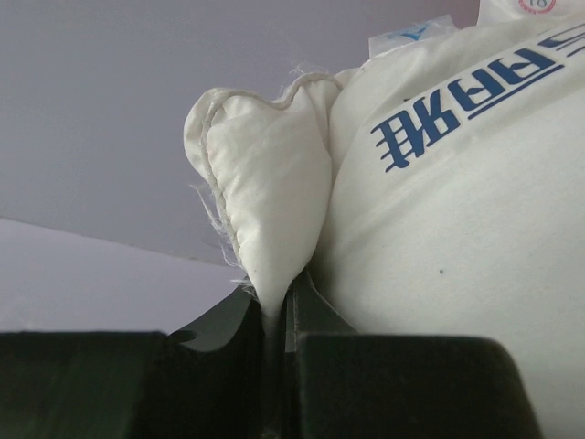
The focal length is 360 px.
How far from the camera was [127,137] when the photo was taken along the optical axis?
361 mm

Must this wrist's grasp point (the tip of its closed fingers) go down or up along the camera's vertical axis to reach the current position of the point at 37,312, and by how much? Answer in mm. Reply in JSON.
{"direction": "down", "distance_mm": 72}

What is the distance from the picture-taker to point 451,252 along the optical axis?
0.137 meters

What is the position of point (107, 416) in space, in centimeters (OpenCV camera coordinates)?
(-1.5, 1.6, 2.9)

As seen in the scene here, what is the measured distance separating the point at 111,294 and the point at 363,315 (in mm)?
325

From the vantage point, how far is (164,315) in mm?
378

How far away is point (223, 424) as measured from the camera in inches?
2.15

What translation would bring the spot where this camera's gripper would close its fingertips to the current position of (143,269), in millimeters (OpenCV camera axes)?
(-153, 29, 228)

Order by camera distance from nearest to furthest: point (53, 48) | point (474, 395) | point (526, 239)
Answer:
1. point (474, 395)
2. point (526, 239)
3. point (53, 48)

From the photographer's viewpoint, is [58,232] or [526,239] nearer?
[526,239]

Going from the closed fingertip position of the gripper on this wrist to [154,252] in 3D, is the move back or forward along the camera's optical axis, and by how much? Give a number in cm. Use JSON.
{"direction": "forward", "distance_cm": 22.9}

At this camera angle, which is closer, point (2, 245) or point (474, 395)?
point (474, 395)

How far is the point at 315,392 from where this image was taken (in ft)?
0.098

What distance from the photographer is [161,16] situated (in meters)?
0.353

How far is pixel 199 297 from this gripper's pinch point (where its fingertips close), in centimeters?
26.0

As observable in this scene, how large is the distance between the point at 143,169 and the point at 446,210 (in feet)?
1.038

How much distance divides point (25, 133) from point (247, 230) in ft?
1.134

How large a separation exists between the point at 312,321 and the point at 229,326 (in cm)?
1.9

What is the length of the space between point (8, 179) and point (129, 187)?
11.3 centimetres

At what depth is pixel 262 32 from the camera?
0.363 m

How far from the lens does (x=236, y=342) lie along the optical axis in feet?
0.227

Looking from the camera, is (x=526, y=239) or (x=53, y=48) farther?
(x=53, y=48)

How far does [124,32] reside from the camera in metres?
0.350

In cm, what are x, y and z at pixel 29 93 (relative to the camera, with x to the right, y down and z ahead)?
(-25.8, -12.6, 34.3)

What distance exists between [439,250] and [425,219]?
1.4 centimetres

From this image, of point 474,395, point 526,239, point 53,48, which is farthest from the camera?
point 53,48

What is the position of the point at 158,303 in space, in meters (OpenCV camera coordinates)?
(-0.145, 0.083, 0.378)
